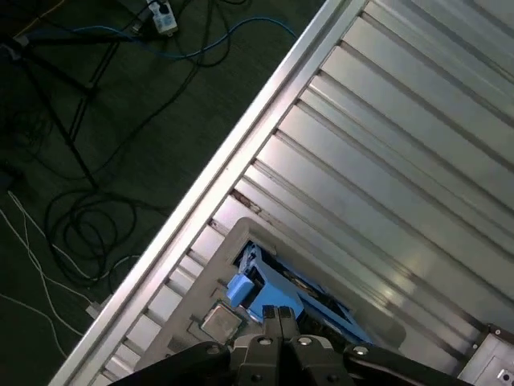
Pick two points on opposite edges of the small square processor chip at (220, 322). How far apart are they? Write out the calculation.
Physical span ≈ 3.4 cm
Edge pixels: (208, 313), (235, 333)
Apparent span = √((235 - 208)² + (333 - 313)²) = 34 px
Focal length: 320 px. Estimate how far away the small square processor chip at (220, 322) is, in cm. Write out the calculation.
Distance from the camera = focal length × physical span / apparent span = 320 × 3.4 / 34 = 32.0 cm
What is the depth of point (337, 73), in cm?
34.3
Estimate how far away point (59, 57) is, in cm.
116.2
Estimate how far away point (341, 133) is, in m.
0.345
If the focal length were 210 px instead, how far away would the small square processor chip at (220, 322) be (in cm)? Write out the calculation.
Distance from the camera = focal length × physical span / apparent span = 210 × 3.4 / 34 = 21.0 cm
